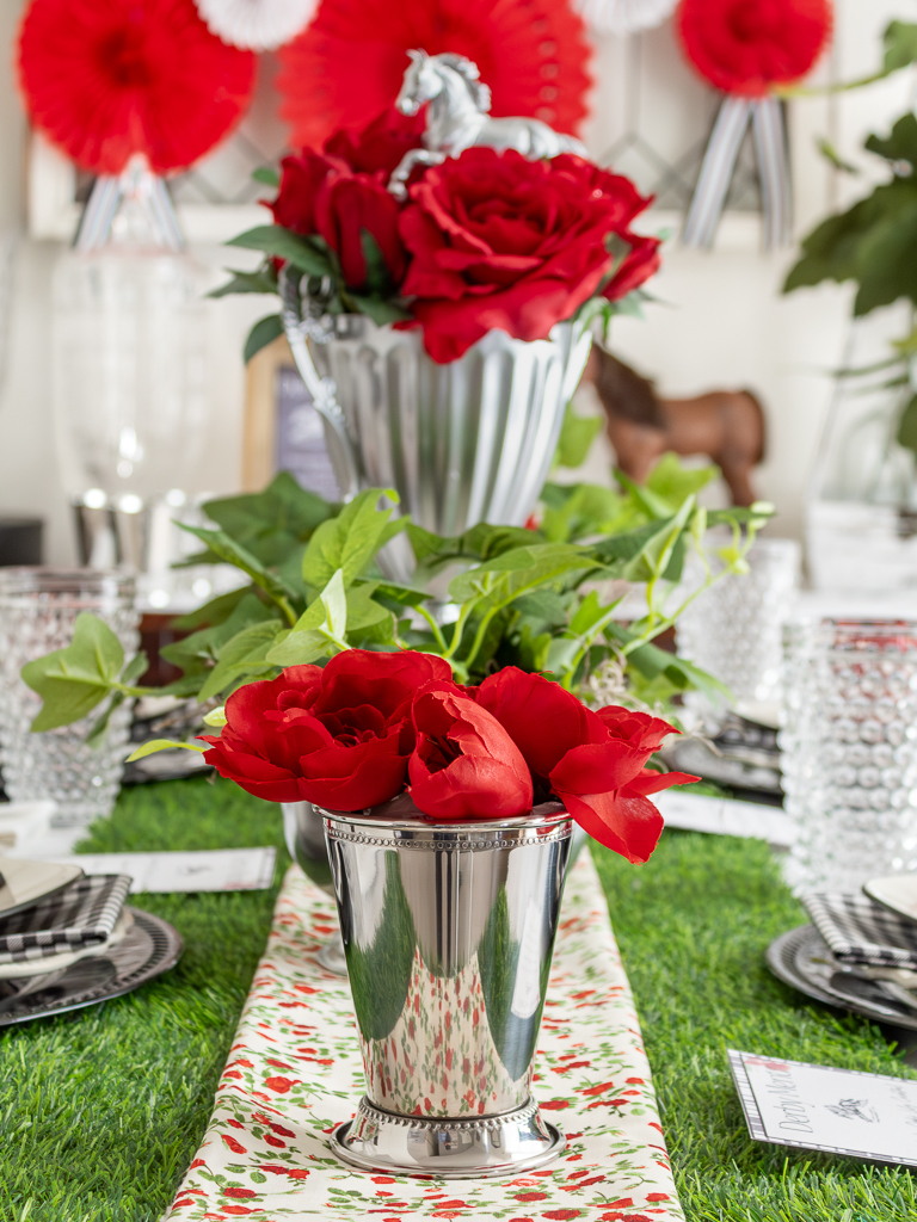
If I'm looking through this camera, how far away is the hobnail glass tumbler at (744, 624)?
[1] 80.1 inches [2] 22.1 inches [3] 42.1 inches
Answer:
[3]
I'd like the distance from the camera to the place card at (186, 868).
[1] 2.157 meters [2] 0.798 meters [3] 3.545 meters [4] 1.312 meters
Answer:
[2]
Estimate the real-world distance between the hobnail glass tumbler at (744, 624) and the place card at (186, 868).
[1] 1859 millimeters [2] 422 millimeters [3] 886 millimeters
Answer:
[2]
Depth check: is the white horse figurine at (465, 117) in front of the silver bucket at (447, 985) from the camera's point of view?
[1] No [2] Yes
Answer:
[1]
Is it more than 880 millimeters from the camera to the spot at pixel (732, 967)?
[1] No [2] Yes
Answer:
[1]
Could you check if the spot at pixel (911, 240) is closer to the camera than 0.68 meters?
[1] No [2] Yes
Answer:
[1]
